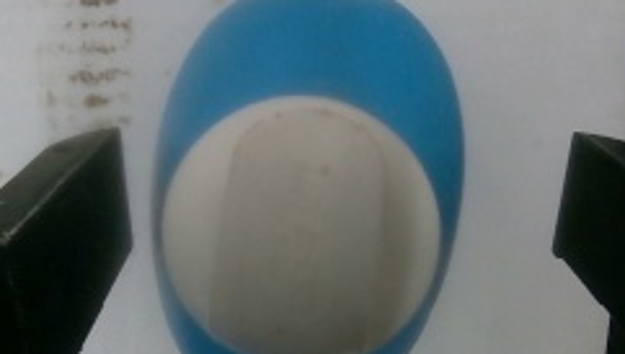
**Next, the distance between point (65, 78) and the white cap at pixel (300, 233). (Unit: inches)**
9 in

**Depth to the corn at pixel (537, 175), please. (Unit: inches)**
No corn in view

